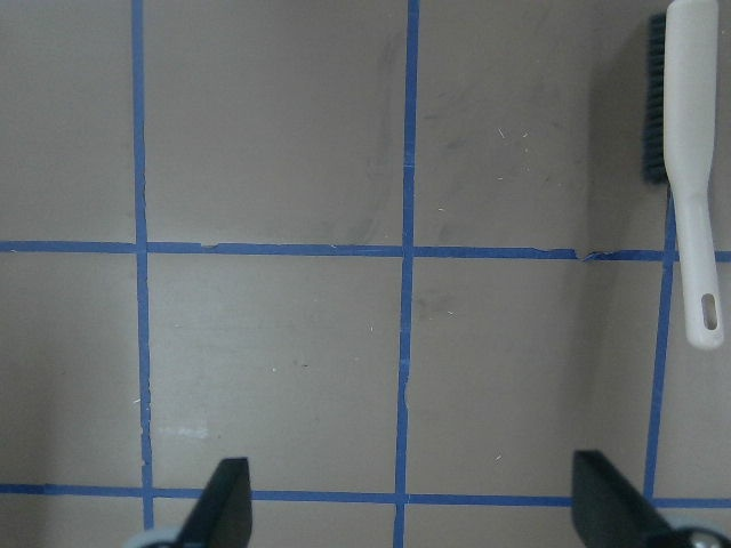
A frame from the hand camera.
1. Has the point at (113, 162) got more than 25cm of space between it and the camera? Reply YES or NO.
YES
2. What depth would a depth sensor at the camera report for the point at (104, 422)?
~50.7cm
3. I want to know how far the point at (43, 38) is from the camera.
~46.4cm
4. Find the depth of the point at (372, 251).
~48.5cm
